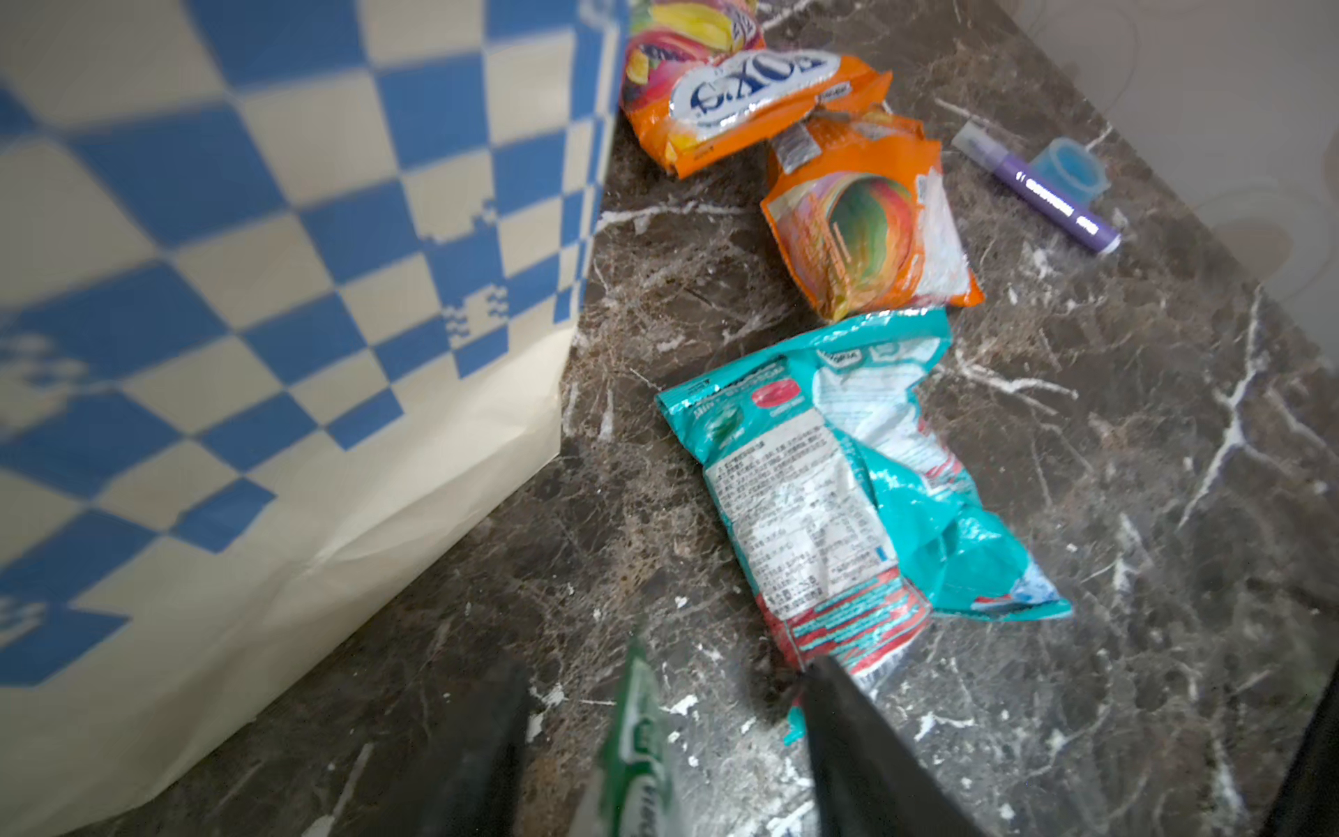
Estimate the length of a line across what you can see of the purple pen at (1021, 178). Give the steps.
Physical size ≈ 13.2 cm
Edge pixels: (959, 131), (1114, 249)
Apparent size = √((1114 − 959)² + (249 − 131)²) = 195 px
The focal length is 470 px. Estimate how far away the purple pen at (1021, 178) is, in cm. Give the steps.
Distance = focal length × physical size / apparent size = 470 × 13.2 / 195 = 31.8 cm
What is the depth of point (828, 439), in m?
0.167
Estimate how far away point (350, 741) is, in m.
0.148
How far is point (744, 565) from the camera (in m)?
0.177
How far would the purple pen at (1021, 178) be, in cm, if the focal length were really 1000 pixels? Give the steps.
Distance = focal length × physical size / apparent size = 1000 × 13.2 / 195 = 67.7 cm
